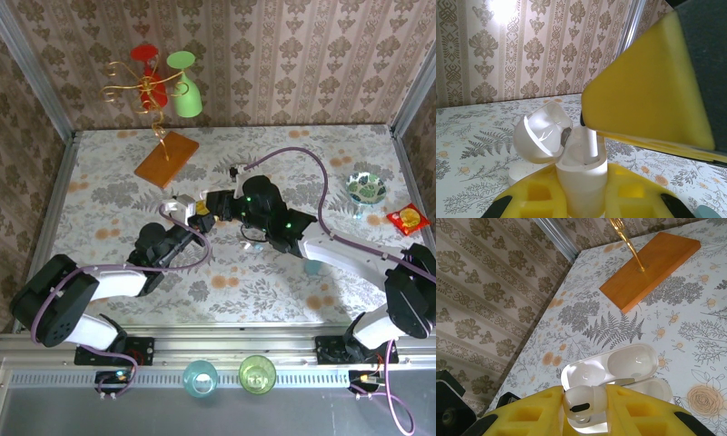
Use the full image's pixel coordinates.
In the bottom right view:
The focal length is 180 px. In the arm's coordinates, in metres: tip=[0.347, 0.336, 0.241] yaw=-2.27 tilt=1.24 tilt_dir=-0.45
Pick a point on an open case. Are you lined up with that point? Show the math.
Open case: at (618, 374)
Going straight down, the gripper lands at: (584, 394)
Error right in the picture: about 0.012 m
Error up in the picture: about 0.013 m
Picture right, in the arm's axes = (cos(yaw), sin(yaw)) = (cos(-2.27), sin(-2.27)) = (-0.644, -0.765)
Picture up, in the arm's axes = (-sin(yaw), cos(yaw)) = (0.765, -0.644)
Move = error right * picture right + error up * picture up = 0.012 * (-0.644, -0.765) + 0.013 * (0.765, -0.644) = (0.002, -0.018) m
Goal = tip + move = (0.347, 0.336) + (0.002, -0.018) = (0.349, 0.318) m
Distance to move = sqrt(0.002^2 + (-0.018)^2) = 0.018 m
Lined up (within 0.02 m)? 0.018 < 0.02, so yes
